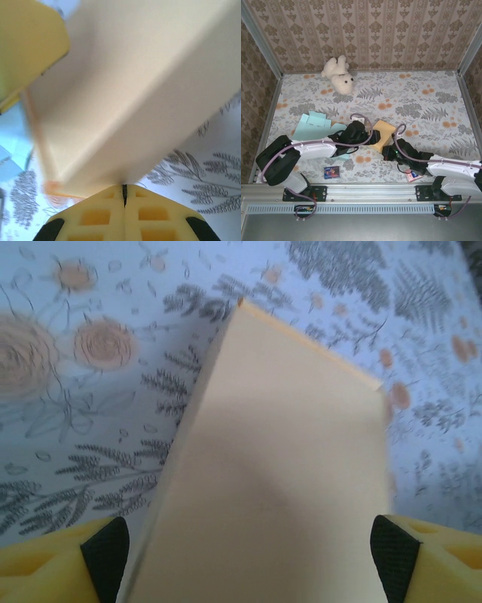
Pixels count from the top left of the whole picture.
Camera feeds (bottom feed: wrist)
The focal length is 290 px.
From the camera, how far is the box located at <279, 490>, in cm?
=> approximately 13.1 centimeters
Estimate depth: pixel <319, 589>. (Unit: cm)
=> approximately 12.6 centimeters
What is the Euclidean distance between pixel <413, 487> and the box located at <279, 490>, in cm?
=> approximately 18.8 centimeters
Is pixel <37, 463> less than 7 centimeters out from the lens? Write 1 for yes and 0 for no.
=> 0
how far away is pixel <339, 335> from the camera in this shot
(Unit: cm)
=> approximately 25.3 centimeters
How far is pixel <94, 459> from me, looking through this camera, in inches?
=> approximately 5.3 inches
